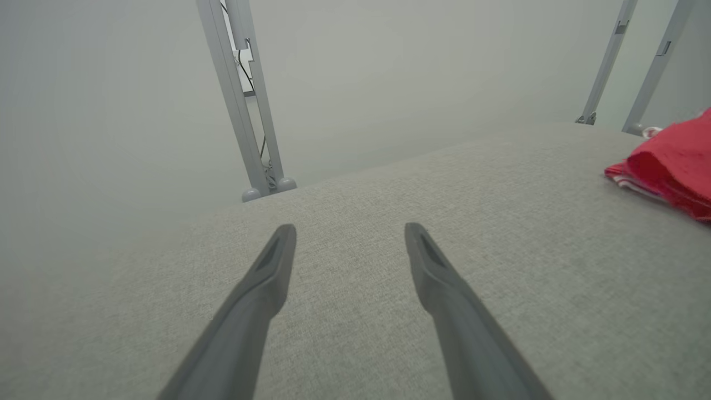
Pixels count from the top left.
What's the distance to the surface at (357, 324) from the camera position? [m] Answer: Close to 0.153 m.
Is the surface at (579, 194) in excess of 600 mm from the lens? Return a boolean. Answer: false
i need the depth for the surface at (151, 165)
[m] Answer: About 0.468 m.
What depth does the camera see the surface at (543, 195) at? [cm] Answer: I'd estimate 26.3 cm.
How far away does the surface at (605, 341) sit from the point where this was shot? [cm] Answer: The surface at (605, 341) sits about 13.7 cm away.
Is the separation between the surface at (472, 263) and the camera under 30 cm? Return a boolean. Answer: true
